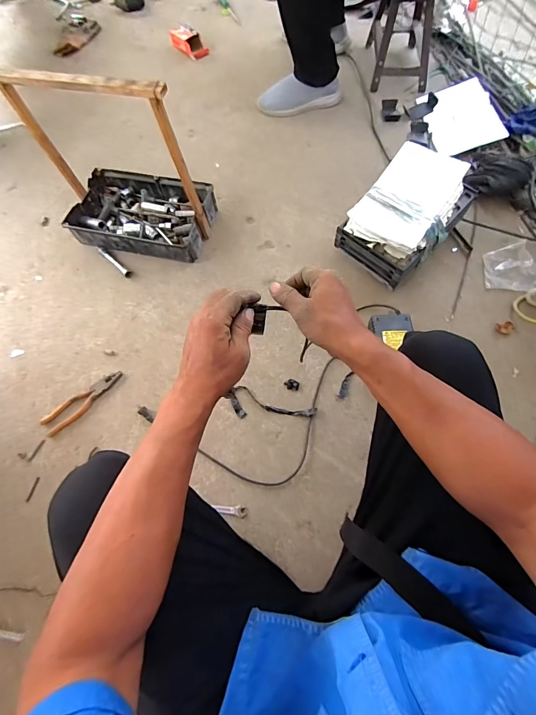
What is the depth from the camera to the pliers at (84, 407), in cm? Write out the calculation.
Opposite edges: (45, 426), (121, 372)
Physical size parallel to the image plane ≈ 20.7 cm
Apparent size = √((121 − 45)² + (426 − 372)²) = 93 px
Focal length ≈ 340 px
Distance from the camera = focal length × physical size / apparent size = 340 × 20.7 / 93 = 75.7 cm
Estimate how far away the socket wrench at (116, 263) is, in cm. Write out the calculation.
Opposite edges: (97, 247), (131, 277)
Physical size parallel to the image plane ≈ 11.9 cm
Apparent size = √((131 − 97)² + (277 − 247)²) = 45 px
Distance from the camera = focal length × physical size / apparent size = 340 × 11.9 / 45 = 89.9 cm
